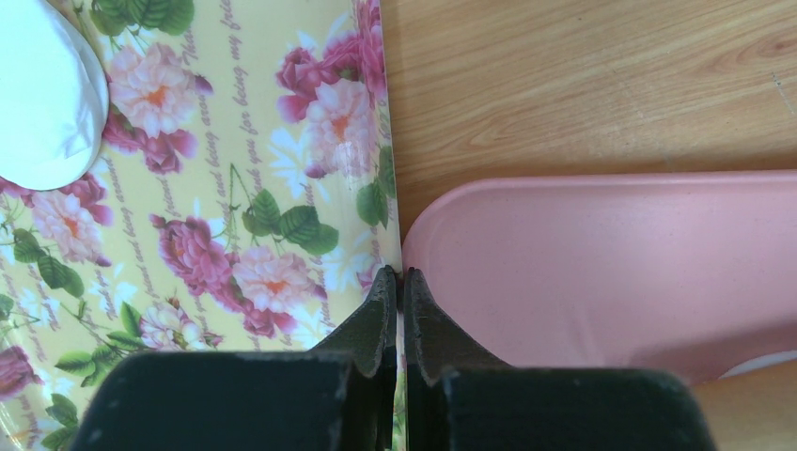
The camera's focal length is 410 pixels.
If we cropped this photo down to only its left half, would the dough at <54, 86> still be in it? yes
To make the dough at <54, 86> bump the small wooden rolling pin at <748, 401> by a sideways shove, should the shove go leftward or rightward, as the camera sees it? rightward
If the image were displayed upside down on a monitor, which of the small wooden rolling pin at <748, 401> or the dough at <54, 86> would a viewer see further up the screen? the small wooden rolling pin
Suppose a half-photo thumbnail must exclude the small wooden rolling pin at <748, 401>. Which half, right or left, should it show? left
